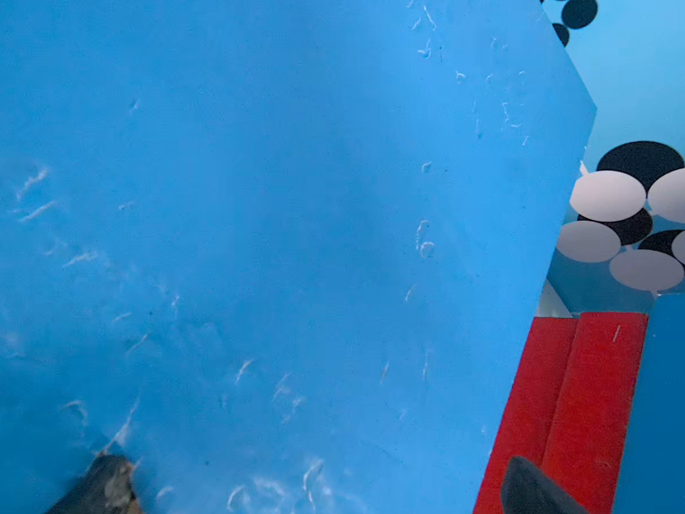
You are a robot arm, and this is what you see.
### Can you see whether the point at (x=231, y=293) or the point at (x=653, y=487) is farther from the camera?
The more distant is the point at (x=653, y=487).

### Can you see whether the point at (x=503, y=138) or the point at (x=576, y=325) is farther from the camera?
The more distant is the point at (x=576, y=325).

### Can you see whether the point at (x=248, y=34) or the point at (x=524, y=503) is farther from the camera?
The more distant is the point at (x=248, y=34).

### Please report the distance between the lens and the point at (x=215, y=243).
4.1 in.

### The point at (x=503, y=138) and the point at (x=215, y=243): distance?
approx 6.2 in

